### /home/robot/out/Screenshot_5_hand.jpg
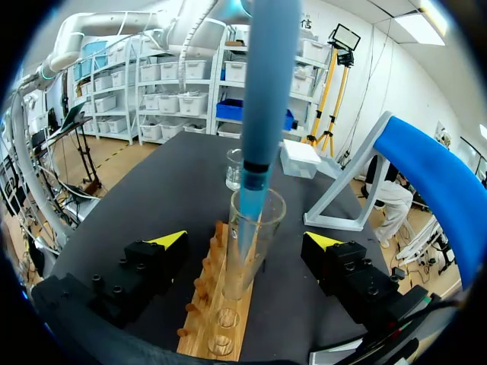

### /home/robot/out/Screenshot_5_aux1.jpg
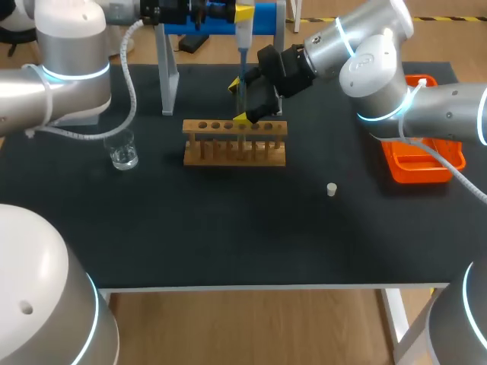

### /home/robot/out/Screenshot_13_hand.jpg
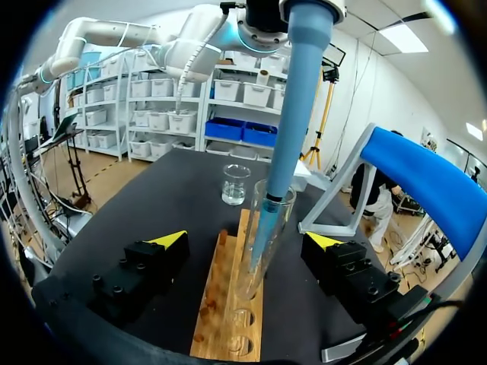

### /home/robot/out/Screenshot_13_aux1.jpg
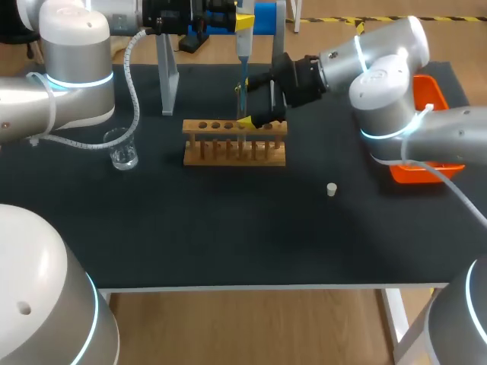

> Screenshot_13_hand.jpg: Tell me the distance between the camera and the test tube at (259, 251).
About 9 cm
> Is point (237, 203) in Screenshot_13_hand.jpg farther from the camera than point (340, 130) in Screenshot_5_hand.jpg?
No
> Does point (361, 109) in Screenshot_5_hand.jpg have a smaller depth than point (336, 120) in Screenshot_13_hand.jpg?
Yes
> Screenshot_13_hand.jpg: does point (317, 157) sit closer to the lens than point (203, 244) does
No
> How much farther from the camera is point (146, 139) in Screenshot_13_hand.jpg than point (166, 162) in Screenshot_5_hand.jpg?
170 cm
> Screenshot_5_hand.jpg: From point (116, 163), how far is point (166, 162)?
About 188 cm
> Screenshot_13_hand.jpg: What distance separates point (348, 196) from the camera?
About 223 cm
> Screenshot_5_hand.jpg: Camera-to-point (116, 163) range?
About 159 cm
